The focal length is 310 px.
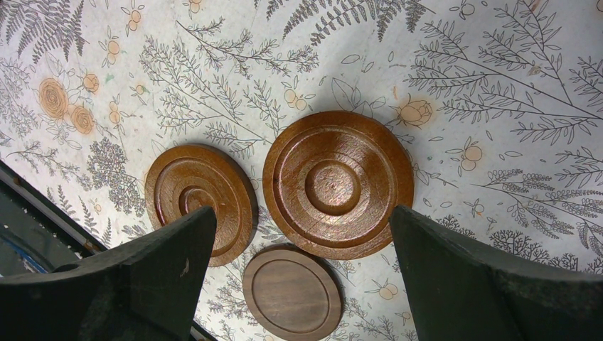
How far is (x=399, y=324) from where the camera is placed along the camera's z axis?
23.8 cm

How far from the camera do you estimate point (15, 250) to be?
377 mm

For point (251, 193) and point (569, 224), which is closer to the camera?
point (569, 224)

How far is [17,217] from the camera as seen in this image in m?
0.365

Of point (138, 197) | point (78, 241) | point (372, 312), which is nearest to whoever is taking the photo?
point (372, 312)

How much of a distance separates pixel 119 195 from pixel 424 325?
0.988 feet

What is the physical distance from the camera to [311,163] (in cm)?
22.2

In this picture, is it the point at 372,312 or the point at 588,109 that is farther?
the point at 372,312

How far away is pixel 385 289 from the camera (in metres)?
0.235

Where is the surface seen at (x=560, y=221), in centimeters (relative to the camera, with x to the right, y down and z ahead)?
(15.8, 2.9, 18.7)

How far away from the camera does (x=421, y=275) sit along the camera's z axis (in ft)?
0.366

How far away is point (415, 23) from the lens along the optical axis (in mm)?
188

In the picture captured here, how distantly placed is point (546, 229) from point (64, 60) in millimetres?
415

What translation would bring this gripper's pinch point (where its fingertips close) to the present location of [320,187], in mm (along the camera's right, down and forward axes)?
(12, -9, 76)

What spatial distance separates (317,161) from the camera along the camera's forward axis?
0.220 metres

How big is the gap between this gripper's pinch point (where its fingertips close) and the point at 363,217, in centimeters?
8.0

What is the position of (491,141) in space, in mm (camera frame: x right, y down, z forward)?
(116, -21, 190)

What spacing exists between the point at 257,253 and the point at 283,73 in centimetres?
15.0

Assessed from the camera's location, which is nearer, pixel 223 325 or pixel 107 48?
pixel 107 48

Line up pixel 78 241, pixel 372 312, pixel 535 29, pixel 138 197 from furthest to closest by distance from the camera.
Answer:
1. pixel 78 241
2. pixel 138 197
3. pixel 372 312
4. pixel 535 29

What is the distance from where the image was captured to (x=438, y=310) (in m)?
0.098

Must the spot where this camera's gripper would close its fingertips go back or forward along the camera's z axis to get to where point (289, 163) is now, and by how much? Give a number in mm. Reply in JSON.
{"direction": "forward", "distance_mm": 77}

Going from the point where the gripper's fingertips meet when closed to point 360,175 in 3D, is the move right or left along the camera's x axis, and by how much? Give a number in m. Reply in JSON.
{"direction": "right", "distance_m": 0.039}

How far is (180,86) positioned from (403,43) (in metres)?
0.176

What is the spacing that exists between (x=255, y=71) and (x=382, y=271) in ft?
0.583

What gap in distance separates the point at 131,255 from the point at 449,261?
9.1 cm

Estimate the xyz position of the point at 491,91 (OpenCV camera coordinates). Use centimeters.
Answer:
(11.3, -4.9, 18.4)
